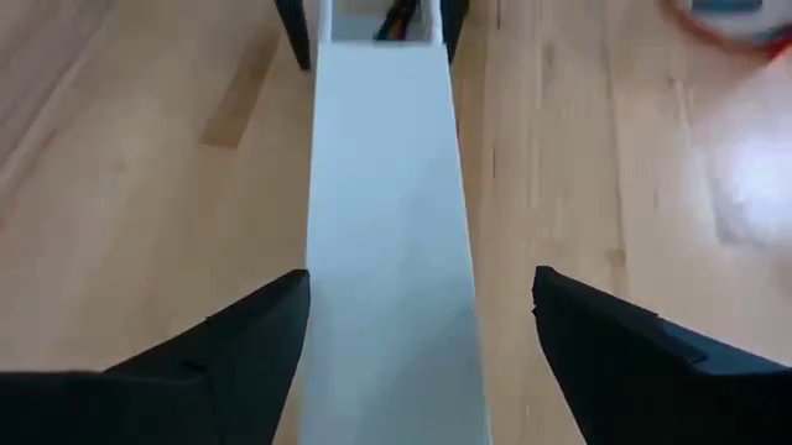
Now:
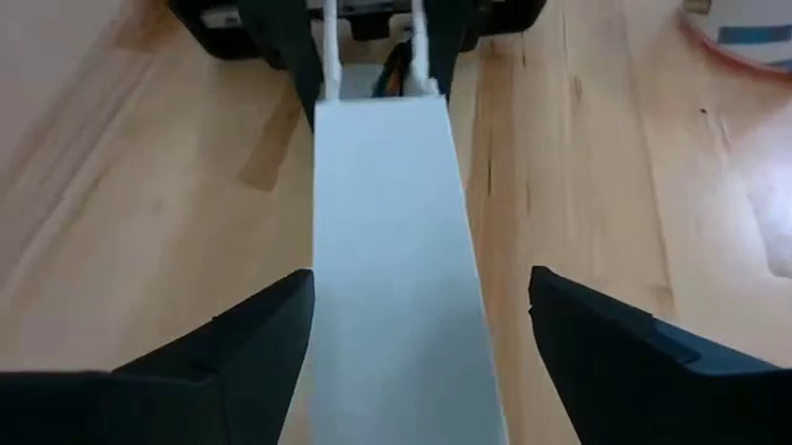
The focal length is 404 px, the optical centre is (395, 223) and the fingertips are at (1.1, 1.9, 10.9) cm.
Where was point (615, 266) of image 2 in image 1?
[574, 232]
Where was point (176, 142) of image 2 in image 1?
[139, 91]
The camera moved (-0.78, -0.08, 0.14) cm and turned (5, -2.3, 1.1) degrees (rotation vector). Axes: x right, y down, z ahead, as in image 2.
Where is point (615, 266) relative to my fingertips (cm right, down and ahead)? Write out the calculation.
In image 1: (574, 232)
Lens distortion: small
Without the rotation = (574, 232) rotated by (-5, 2.3, -1.1) degrees = (595, 264)
Disparity in x = 595 - 615 = -20 px
Pixels from centre = 595 - 395 = 200 px
Depth = (focal length * move right - pixels from centre * move ahead) / disparity = (404 * (-0.78) - 200 * 0.14) / (-20) = (-315.12 - 28) / (-20) = -343.12 / (-20) = 17.2 cm
Right of the camera = (x - centre x) * depth / focal length = (615 - 395) * 17.2 / 404 = 9.4 cm
Down from the camera = (y - centre y) * depth / focal length = (266 - 223) * 17.2 / 404 = 1.8 cm
Offset = (right, down, depth) - fingertips = (9.4, 1.8, 17.2) - (1.1, 1.9, 10.9) = (8.3, -0.1, 6.3) cm
Between the fingers? no
